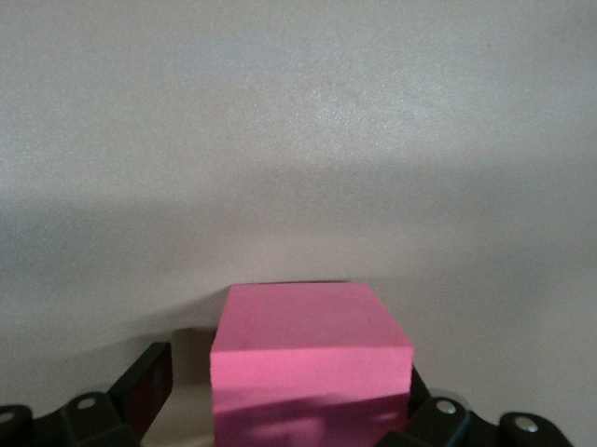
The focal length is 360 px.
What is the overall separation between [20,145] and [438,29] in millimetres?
181

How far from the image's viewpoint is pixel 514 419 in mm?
98

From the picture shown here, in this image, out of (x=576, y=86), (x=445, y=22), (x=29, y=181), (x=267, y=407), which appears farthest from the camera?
(x=576, y=86)

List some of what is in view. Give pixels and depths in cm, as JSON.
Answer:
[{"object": "pink block", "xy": [312, 358], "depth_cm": 10.9}]

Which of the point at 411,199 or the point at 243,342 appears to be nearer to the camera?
the point at 243,342

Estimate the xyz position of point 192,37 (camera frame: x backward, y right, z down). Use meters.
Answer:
(-0.141, -0.043, -0.075)

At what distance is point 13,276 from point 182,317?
0.216 feet

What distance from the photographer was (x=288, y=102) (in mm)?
154

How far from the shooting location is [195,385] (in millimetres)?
164

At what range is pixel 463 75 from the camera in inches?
6.73

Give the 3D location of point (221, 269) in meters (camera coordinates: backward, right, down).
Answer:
(-0.158, -0.035, 0.018)

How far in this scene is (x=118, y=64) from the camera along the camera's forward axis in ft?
0.448

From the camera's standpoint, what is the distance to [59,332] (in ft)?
0.480

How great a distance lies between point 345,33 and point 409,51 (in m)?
0.031

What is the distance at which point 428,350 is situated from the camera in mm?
191

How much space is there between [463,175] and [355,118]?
2.49 inches

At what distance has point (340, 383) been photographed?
0.112 m

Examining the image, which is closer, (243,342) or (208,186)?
(243,342)
